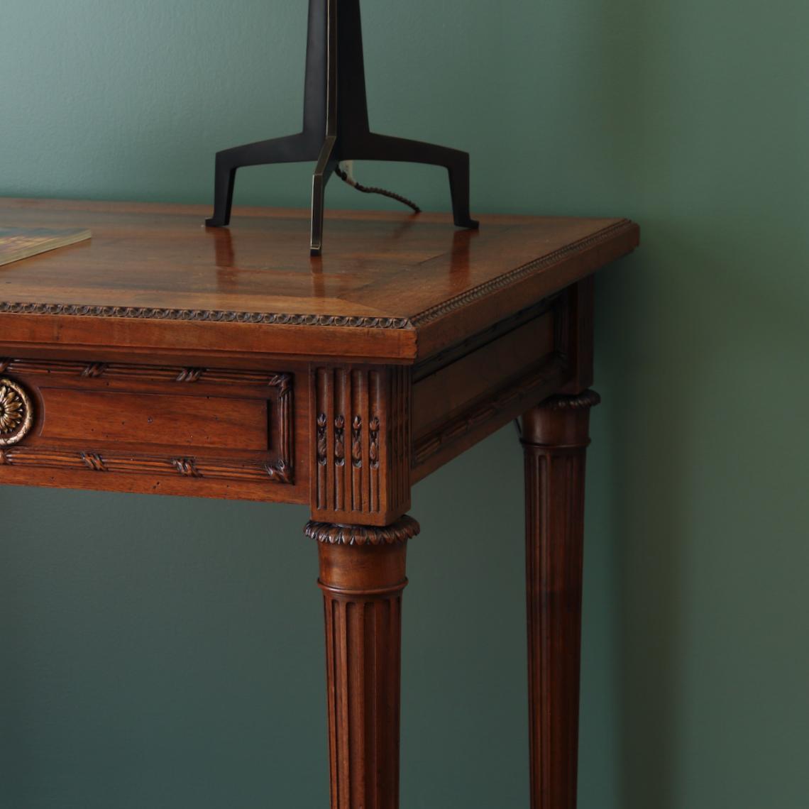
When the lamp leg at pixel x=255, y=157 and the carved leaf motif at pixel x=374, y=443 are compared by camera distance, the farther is the lamp leg.
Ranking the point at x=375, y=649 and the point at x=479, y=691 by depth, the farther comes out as the point at x=479, y=691.
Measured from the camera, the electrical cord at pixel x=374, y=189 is 2.18 m away.
